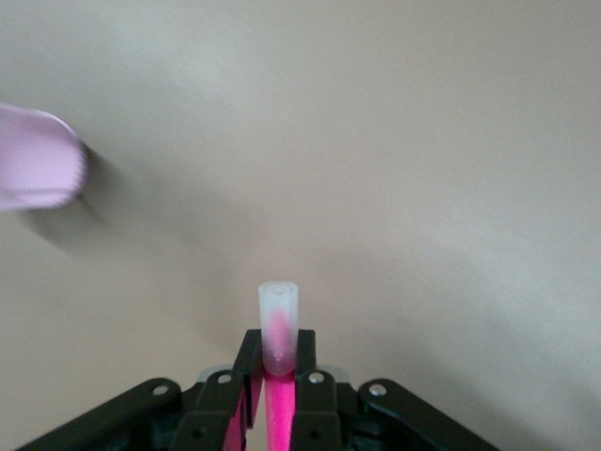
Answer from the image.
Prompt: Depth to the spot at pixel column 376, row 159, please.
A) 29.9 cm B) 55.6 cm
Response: A

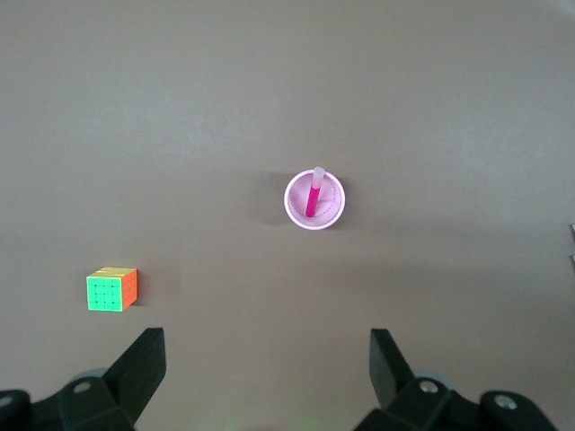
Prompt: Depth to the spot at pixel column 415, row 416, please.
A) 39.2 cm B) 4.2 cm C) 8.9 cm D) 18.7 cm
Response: C

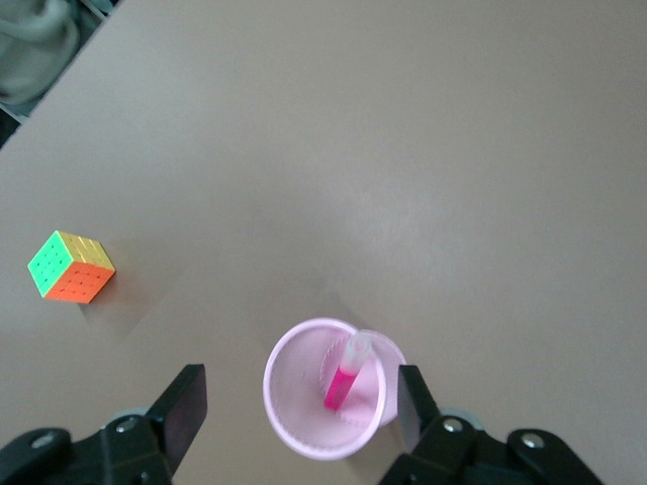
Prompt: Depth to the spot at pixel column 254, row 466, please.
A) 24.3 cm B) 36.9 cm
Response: B

